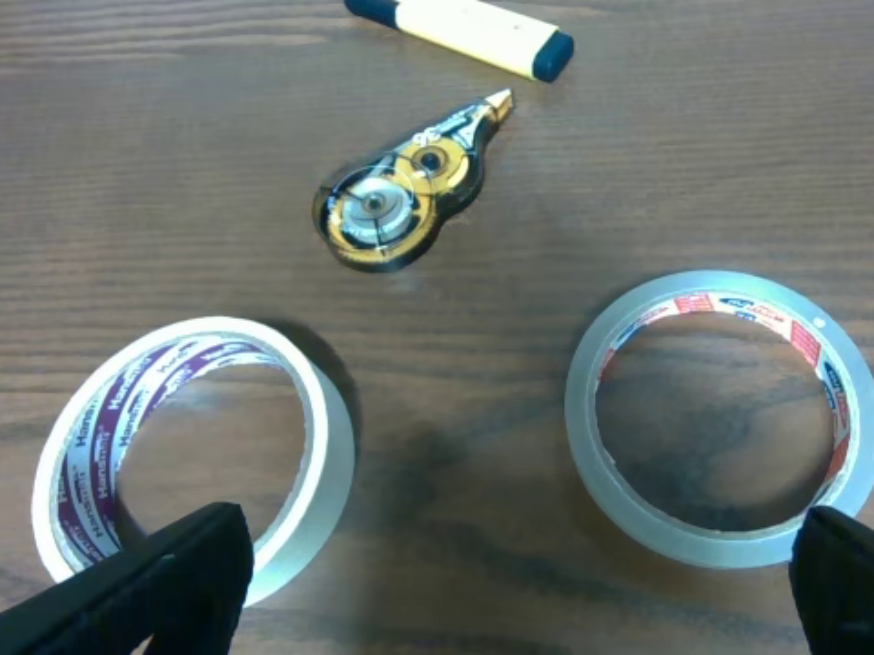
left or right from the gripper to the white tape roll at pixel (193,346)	left
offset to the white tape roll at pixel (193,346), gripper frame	left: 0.109 m, down: 0.021 m and forward: 0.105 m
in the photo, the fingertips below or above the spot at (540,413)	below
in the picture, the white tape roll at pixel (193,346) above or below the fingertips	above
